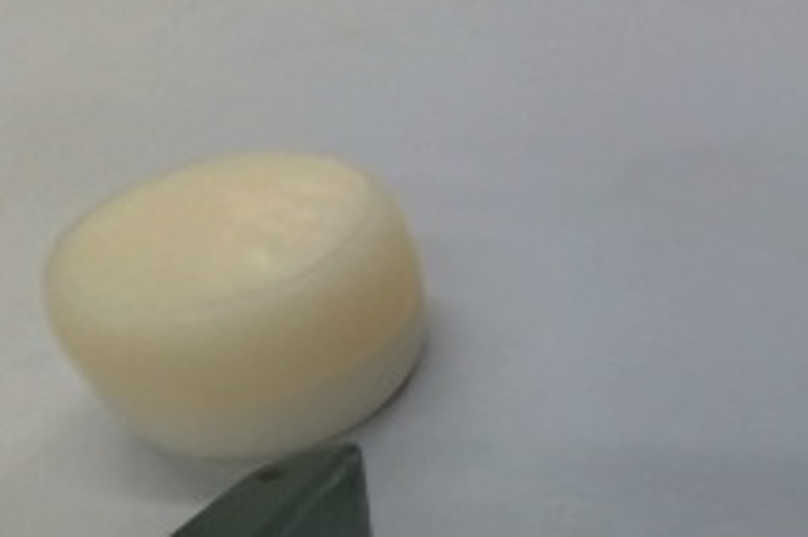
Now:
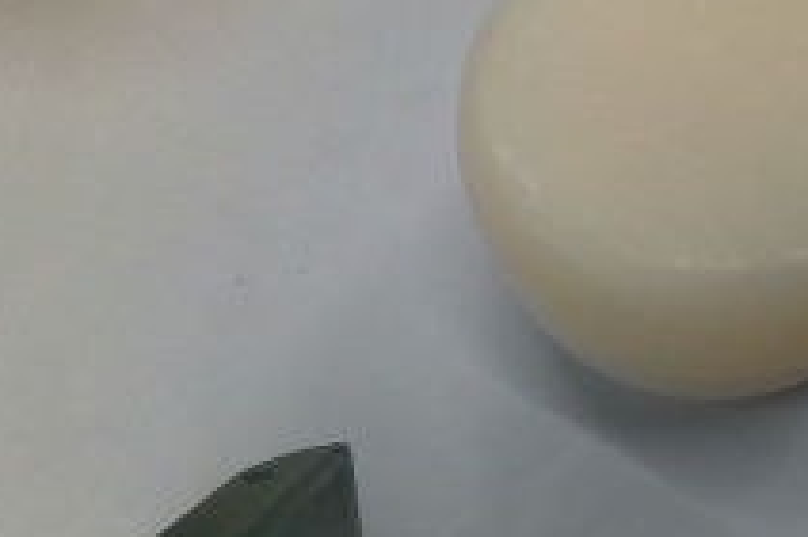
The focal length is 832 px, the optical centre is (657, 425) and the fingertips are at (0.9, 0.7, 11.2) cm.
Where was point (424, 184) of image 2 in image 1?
[45, 405]
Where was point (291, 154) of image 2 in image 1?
out of view
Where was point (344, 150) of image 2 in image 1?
out of view
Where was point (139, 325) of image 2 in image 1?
out of view
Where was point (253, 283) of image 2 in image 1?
out of view
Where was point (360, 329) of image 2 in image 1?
out of view
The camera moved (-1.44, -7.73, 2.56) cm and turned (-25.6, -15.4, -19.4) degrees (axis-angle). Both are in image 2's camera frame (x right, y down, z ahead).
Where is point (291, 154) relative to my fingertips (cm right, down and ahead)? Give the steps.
Match in image 1: out of view, so can't triangulate
Depth ≈ 14.4 cm
Right of the camera = (x - centre x) · depth / focal length = (291 - 657) · 14.4 / 832 = -6.3 cm
Down from the camera = (y - centre y) · depth / focal length = (154 - 425) · 14.4 / 832 = -4.7 cm
Offset = (right, down, depth) - fingertips = (-6.3, -4.7, 14.4) - (0.9, 0.7, 11.2) = (-7.2, -5.4, 3.2) cm
Between the fingers? no
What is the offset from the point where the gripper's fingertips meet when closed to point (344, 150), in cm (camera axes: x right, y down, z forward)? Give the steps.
Match in image 1: out of view, so can't triangulate
Depth ≈ 14.3 cm
Right of the camera = (x - centre x) · depth / focal length = (344 - 657) · 14.3 / 832 = -5.4 cm
Down from the camera = (y - centre y) · depth / focal length = (150 - 425) · 14.3 / 832 = -4.7 cm
Offset = (right, down, depth) - fingertips = (-5.4, -4.7, 14.3) - (0.9, 0.7, 11.2) = (-6.3, -5.4, 3.1) cm
Between the fingers? no
